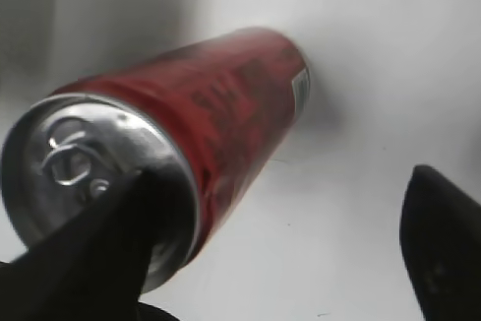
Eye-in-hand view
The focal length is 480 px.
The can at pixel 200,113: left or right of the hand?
Left for the can at pixel 200,113.

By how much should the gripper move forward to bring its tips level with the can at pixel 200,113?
The can at pixel 200,113: 14 mm.

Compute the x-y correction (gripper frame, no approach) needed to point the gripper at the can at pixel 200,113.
Shift 20 mm left and 21 mm up.

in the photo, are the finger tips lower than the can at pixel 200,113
Yes.

